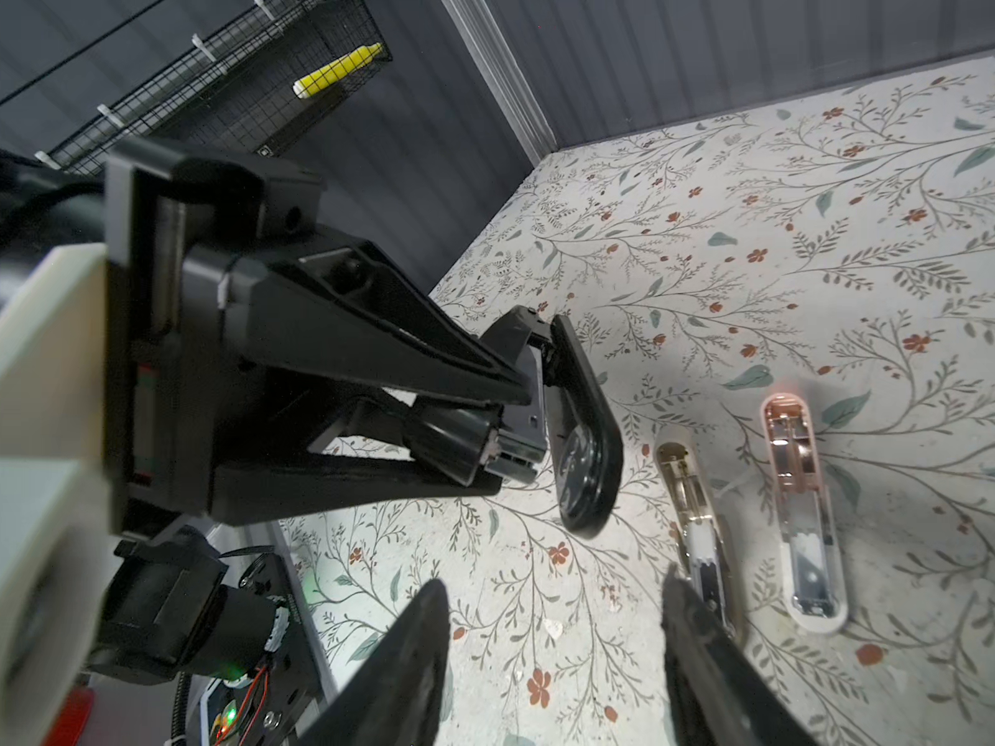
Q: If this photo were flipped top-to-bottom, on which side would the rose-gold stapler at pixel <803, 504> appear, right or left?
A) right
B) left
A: A) right
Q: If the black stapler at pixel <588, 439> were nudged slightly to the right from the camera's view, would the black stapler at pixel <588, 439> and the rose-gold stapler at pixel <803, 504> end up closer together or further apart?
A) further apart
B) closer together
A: B) closer together
